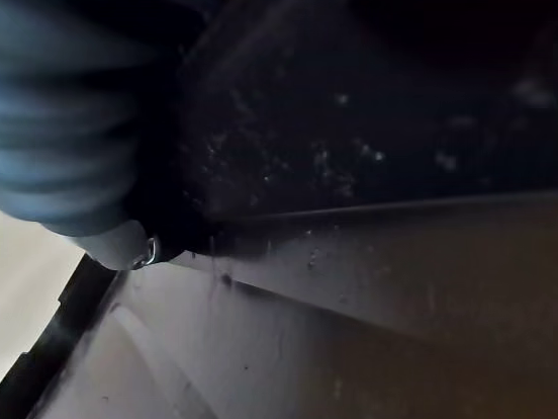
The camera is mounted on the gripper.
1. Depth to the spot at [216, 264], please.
The spot at [216, 264] sits about 9.3 cm away.
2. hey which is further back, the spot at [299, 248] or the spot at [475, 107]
The spot at [299, 248], it's more distant.
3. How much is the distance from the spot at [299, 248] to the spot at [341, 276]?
I'd say 1.3 cm.
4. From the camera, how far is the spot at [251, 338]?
The spot at [251, 338] sits about 7.4 cm away.
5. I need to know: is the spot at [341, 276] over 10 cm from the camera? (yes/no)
no
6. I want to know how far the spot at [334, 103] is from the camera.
It's about 5.6 cm away.
